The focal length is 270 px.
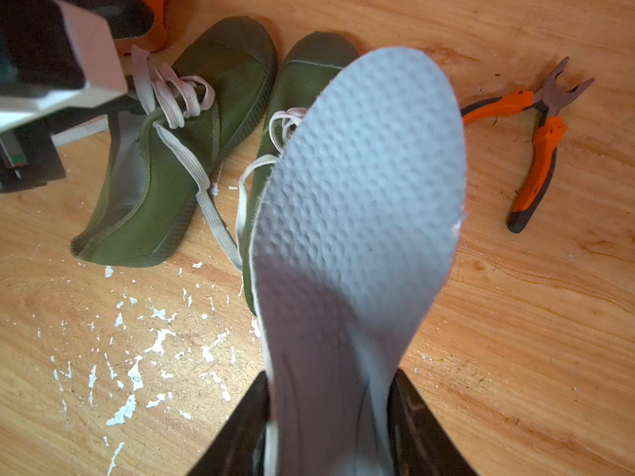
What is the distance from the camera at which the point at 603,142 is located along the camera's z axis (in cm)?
24.4

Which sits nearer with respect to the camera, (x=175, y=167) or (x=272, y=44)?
(x=175, y=167)

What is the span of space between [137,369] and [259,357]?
0.130 metres

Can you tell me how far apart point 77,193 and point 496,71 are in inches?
18.83

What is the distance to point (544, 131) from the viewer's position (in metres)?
0.236

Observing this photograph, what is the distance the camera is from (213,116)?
24.5 cm

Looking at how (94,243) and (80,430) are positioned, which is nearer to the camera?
(94,243)

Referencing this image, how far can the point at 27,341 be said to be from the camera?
0.312 m

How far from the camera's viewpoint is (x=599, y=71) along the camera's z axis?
25.0 centimetres

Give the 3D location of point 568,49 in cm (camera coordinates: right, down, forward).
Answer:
(25.8, -18.0, 25.6)

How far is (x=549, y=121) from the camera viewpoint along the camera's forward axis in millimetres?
235

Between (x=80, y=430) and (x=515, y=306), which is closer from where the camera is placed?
(x=515, y=306)

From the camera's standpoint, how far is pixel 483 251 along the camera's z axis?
0.824 feet

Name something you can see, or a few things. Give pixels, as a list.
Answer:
- grey dimpled foam insole (353, 206)

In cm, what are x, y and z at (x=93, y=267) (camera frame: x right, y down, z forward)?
(-24.6, 3.1, 30.9)

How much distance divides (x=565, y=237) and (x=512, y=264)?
56 mm

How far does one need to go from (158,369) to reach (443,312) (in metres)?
0.292

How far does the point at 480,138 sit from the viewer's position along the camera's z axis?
261mm
